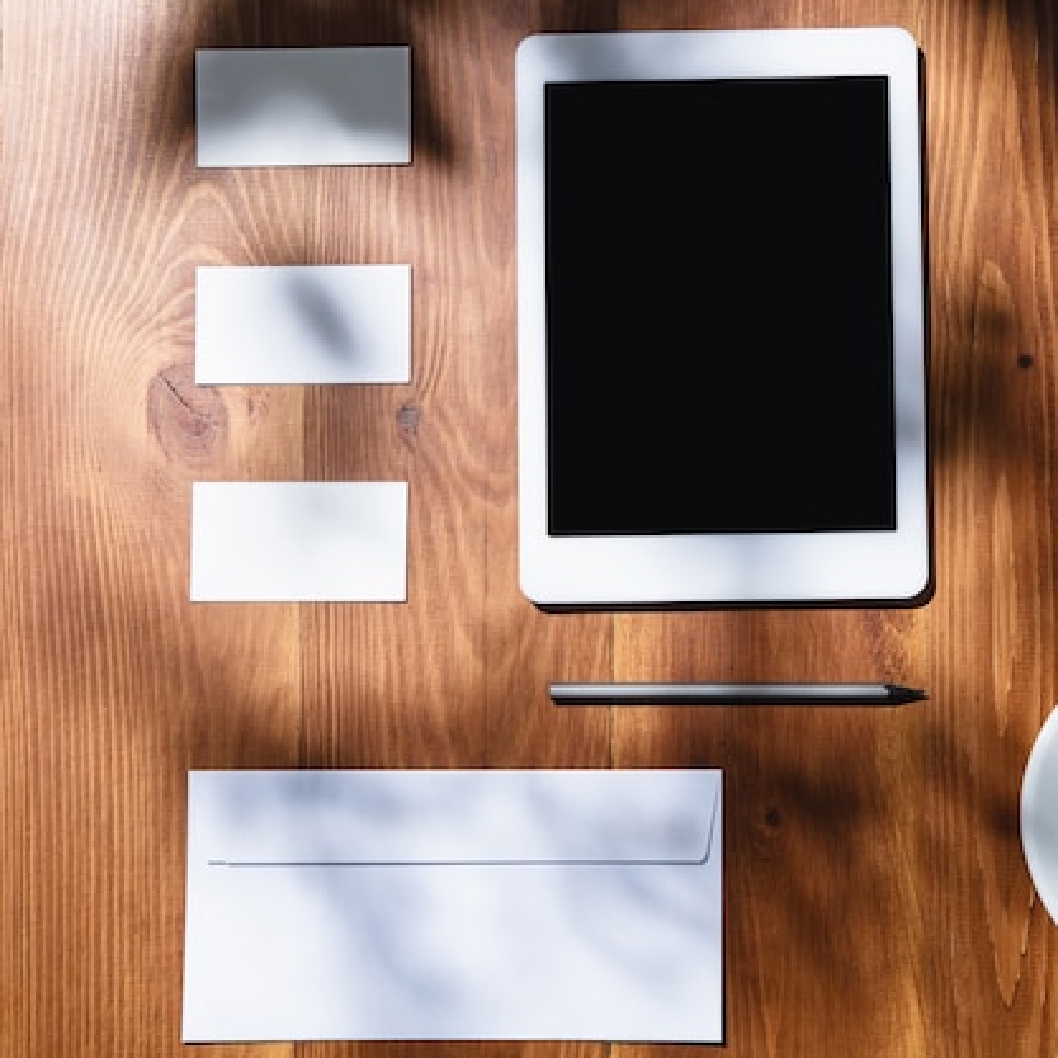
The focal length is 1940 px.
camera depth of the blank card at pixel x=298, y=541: 81.0cm
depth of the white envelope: 80.3cm
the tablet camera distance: 79.7cm
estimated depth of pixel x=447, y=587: 81.3cm
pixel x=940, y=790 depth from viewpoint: 80.7cm
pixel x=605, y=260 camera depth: 80.1cm
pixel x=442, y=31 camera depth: 81.9cm
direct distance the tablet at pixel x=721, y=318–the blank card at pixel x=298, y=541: 20.0cm
